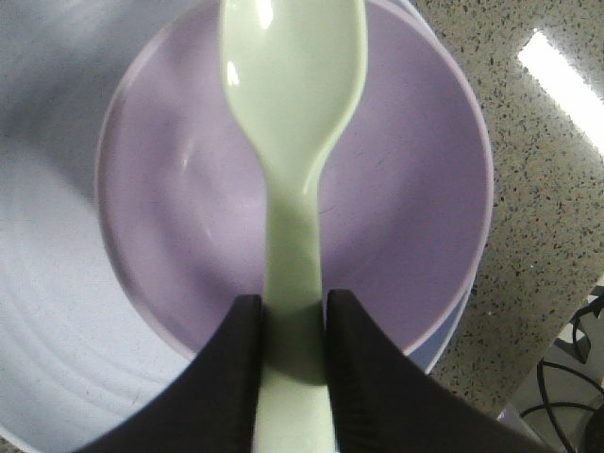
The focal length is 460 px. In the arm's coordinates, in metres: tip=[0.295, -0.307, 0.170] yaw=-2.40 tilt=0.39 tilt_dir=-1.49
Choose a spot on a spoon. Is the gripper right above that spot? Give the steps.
Spoon: at (294, 56)
Going straight down, the gripper lands at: (291, 321)
Offset right in the picture ≈ 0.002 m
Offset up in the picture ≈ 0.069 m
Picture right, in the arm's axes = (cos(yaw), sin(yaw)) = (cos(-2.40), sin(-2.40)) = (-0.737, -0.675)
Picture up, in the arm's axes = (-sin(yaw), cos(yaw)) = (0.675, -0.737)
Move = offset right × picture right + offset up × picture up = 0.002 × (-0.737, -0.675) + 0.069 × (0.675, -0.737) = (0.045, -0.052) m
Target = tip + move = (0.295, -0.307) + (0.045, -0.052) = (0.340, -0.359) m
Distance to move = √(0.045² + (-0.052)²) = 0.069 m
Lined up (within 0.02 m)? 0.069 ≥ 0.02, so no
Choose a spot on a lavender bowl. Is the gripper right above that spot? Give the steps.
Lavender bowl: at (406, 195)
Going straight down, the gripper lands at: (291, 321)
Offset right in the picture ≈ 0.061 m
Offset up in the picture ≈ 0.030 m
Picture right, in the arm's axes = (cos(yaw), sin(yaw)) = (cos(-2.40), sin(-2.40)) = (-0.737, -0.675)
Picture up, in the arm's axes = (-sin(yaw), cos(yaw)) = (0.675, -0.737)
Move = offset right × picture right + offset up × picture up = 0.061 × (-0.737, -0.675) + 0.030 × (0.675, -0.737) = (-0.025, -0.063) m
Target = tip + move = (0.295, -0.307) + (-0.025, -0.063) = (0.270, -0.370) m
Distance to move = √((-0.025)² + (-0.063)²) = 0.068 m
Lined up (within 0.02 m)? 0.068 ≥ 0.02, so no
